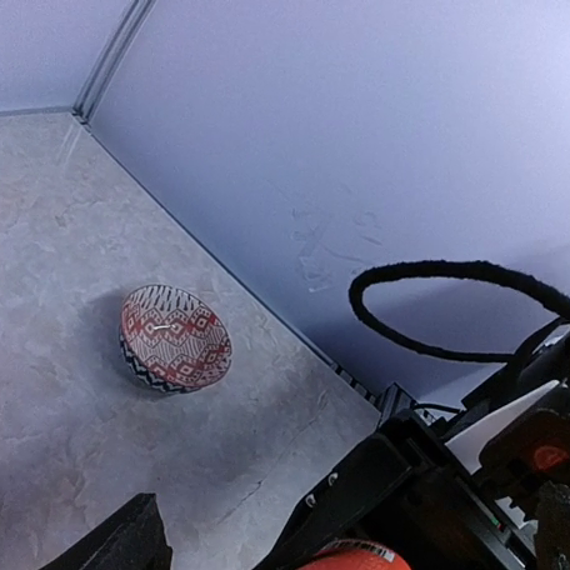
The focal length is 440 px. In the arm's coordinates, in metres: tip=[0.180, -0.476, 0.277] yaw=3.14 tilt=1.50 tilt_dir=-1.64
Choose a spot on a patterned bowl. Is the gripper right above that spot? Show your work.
Patterned bowl: pixel (173, 338)
Going straight down, the gripper lands: below the image
Error right in the image: about -0.034 m
Error up in the image: about 0.299 m
Image right, in the arm's axes = (cos(yaw), sin(yaw)) = (cos(3.14), sin(3.14)) = (-1.000, 0.002)
Image up, in the arm's axes = (-sin(yaw), cos(yaw)) = (-0.002, -1.000)
Move = error right * image right + error up * image up = -0.034 * (-1.000, 0.002) + 0.299 * (-0.002, -1.000) = (0.033, -0.299) m
Goal = tip + move = (0.180, -0.476) + (0.033, -0.299) = (0.213, -0.775) m
Distance to move = sqrt(0.033^2 + (-0.299)^2) = 0.301 m
Lined up (within 0.02 m)? 0.301 >= 0.02, so no
